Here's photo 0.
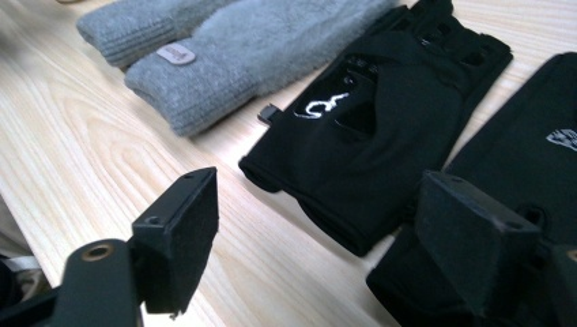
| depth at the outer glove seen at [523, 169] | 14 centimeters |
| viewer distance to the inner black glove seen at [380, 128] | 16 centimeters |
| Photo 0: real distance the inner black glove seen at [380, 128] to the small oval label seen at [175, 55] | 14 centimeters |
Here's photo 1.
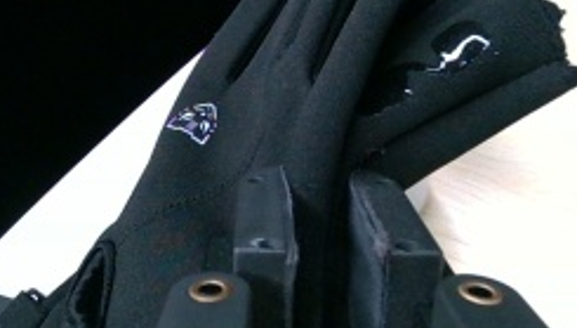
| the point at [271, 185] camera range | 9 centimeters |
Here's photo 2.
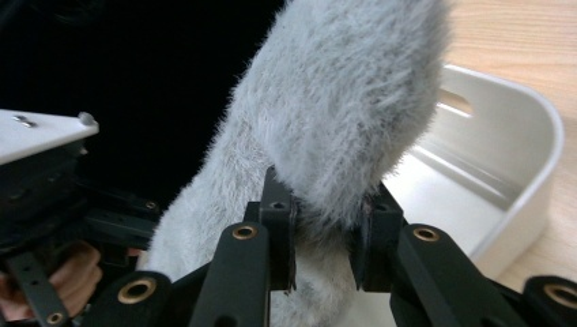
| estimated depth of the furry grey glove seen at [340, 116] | 8 centimeters |
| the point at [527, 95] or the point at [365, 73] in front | The point at [365, 73] |
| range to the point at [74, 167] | 19 centimeters |
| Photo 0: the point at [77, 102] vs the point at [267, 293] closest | The point at [267, 293] |
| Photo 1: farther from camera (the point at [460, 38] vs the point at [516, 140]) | The point at [516, 140] |
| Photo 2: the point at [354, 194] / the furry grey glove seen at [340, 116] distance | 2 centimeters |
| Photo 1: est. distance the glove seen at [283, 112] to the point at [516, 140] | 28 centimeters |
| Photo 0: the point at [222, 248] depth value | 15 centimeters |
